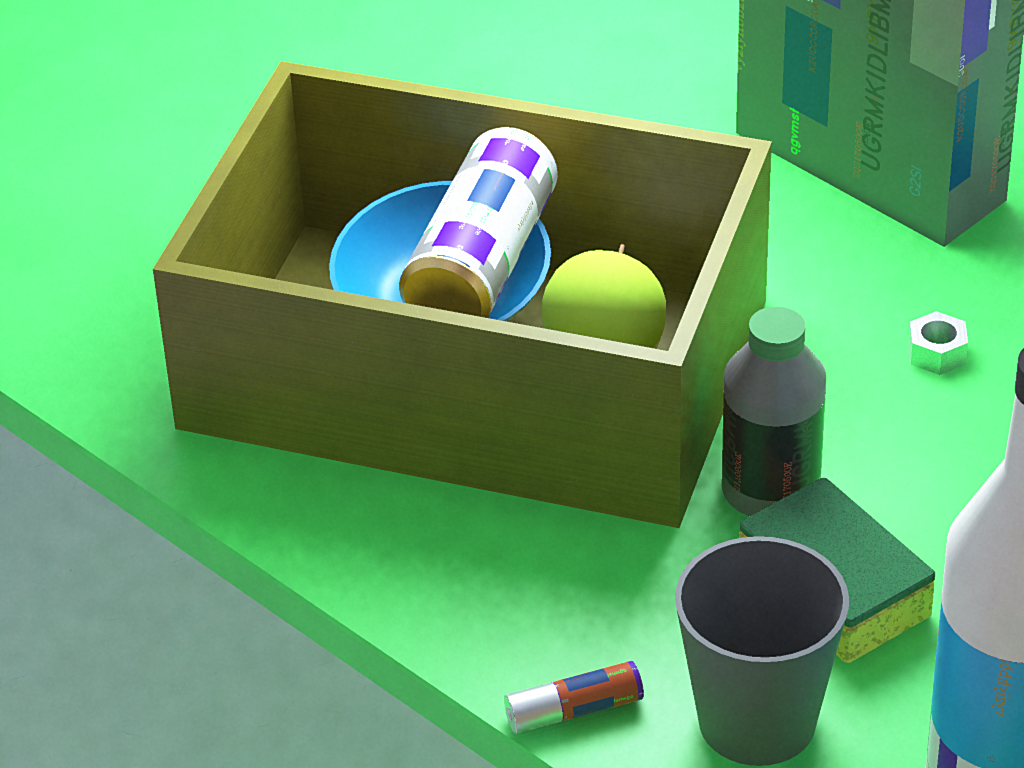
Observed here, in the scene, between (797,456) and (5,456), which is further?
(5,456)

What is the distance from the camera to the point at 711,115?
1.951 m

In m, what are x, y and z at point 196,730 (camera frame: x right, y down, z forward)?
(-0.290, 0.318, 2.785)

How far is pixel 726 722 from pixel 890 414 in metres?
0.284

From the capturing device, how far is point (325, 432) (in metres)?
1.709

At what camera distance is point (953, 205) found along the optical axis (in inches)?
71.99

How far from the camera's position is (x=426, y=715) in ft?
5.282

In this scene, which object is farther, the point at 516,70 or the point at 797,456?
the point at 516,70

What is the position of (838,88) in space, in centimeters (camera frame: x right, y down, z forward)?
(19.8, -17.9, 184.1)

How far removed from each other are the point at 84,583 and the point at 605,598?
4.515 feet

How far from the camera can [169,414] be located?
1755 millimetres

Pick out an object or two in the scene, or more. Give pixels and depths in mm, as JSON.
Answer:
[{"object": "cup", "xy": [760, 620], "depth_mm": 1563}, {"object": "bottle", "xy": [772, 413], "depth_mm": 1622}]

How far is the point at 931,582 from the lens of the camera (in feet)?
5.247

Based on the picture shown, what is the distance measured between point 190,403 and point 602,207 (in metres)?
0.271

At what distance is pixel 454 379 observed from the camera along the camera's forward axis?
1.650 m

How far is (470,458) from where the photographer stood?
5.535ft

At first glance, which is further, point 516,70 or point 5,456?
point 5,456

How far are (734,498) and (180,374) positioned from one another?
0.320m
